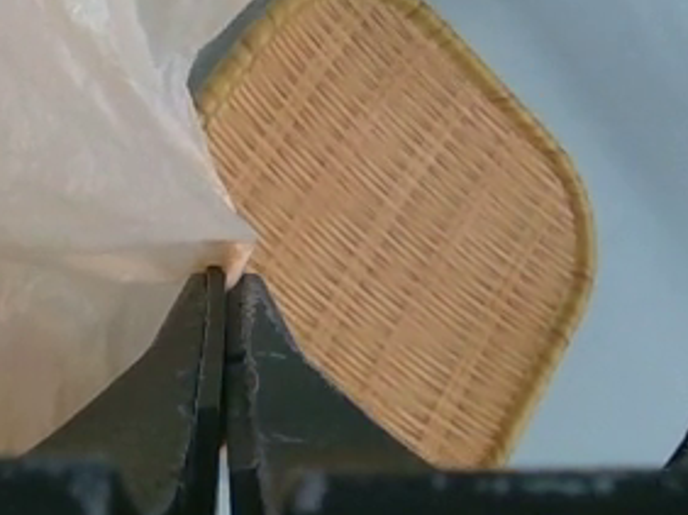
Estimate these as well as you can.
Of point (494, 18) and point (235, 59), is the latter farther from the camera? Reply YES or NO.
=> NO
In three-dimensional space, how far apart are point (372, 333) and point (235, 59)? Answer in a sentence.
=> The distance is about 12.5 cm.
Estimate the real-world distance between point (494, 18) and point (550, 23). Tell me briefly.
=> Looks like 3.6 cm.
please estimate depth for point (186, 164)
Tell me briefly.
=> Maybe 15.5 cm.
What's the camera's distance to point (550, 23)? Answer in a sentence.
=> It's roughly 47.2 cm from the lens.
